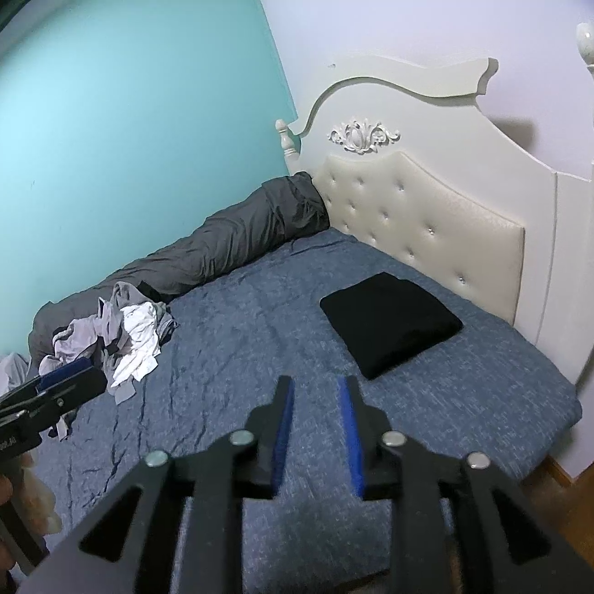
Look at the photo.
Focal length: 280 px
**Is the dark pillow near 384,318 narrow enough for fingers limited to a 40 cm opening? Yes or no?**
Yes.

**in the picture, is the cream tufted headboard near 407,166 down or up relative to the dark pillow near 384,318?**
Up.

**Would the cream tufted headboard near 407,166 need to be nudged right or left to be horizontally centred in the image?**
Left.

